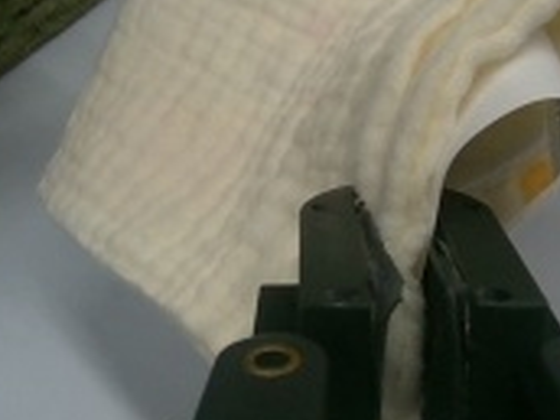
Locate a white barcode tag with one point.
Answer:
No white barcode tag in view
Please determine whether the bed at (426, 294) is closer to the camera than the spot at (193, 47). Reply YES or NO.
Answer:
Not in frame
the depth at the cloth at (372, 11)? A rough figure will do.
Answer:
14 cm
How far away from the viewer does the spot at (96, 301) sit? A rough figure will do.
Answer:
25 cm
